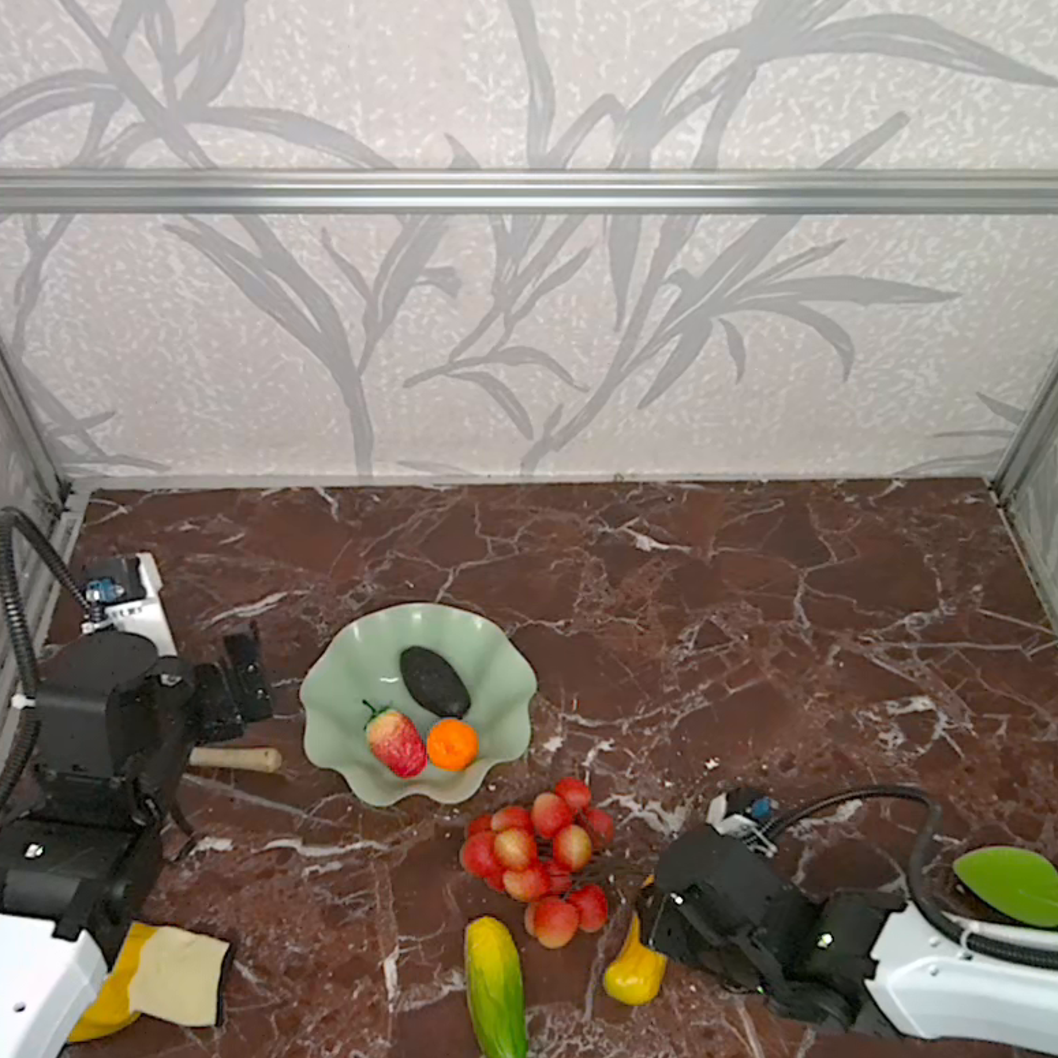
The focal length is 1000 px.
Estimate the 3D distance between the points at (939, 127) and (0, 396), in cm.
100.8
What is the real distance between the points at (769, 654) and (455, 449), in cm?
45.0
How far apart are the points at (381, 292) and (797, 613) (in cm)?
57.7
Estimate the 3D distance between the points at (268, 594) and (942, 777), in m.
0.734
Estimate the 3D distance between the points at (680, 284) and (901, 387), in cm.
31.8
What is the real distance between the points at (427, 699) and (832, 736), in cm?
41.3
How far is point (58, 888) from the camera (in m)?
0.521
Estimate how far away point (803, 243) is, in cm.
104.2
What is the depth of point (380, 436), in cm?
123.1
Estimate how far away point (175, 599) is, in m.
1.135
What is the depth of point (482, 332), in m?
1.120
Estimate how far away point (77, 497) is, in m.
1.257
